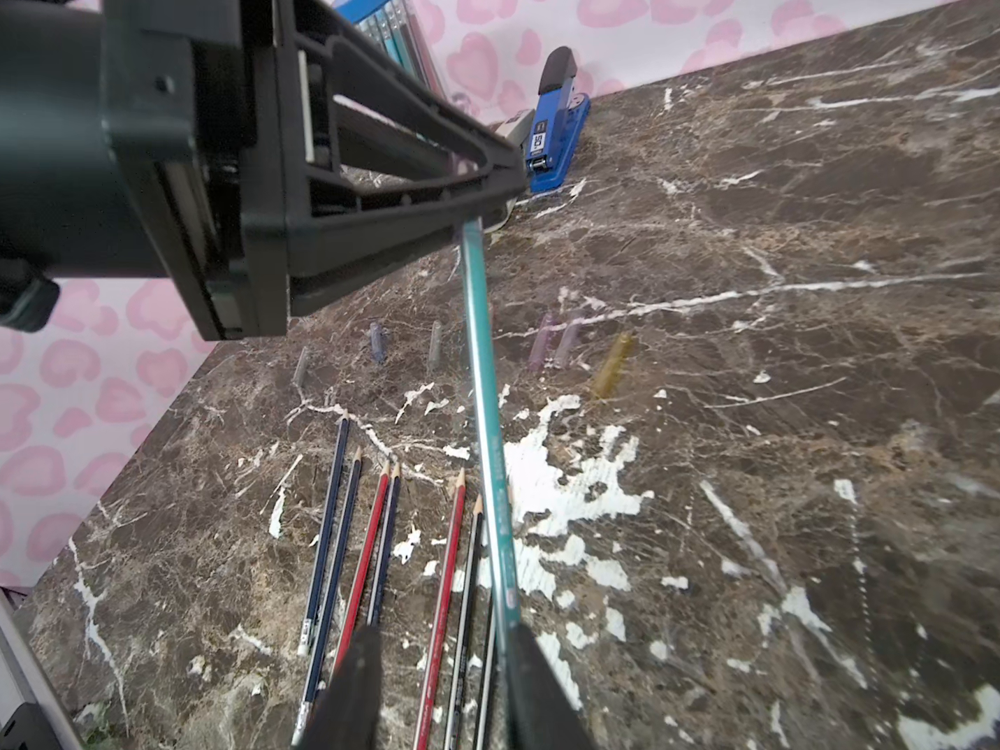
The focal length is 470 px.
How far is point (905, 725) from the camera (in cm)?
16.9
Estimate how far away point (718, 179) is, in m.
0.368
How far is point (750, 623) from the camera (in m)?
0.206
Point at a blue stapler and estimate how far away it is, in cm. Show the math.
Location: (561, 107)
Endpoints: (545, 190), (572, 56)
Apparent span = √((572 − 545)² + (190 − 56)²) = 137 px
Real span ≈ 14.6 cm
Distance from the camera = focal length × real span / apparent span = 470 × 14.6 / 137 = 50.1 cm
